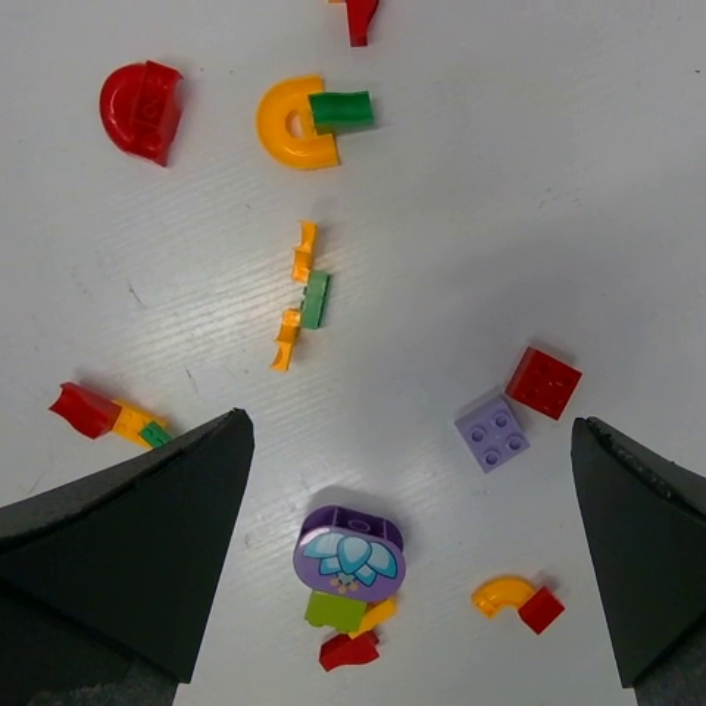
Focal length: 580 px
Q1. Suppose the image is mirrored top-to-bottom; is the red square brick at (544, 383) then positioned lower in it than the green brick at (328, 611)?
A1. yes

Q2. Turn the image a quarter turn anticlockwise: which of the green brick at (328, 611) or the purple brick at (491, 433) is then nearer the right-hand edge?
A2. the green brick

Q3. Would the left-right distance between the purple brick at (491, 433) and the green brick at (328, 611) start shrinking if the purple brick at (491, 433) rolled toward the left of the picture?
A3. yes

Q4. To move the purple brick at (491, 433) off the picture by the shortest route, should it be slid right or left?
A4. right

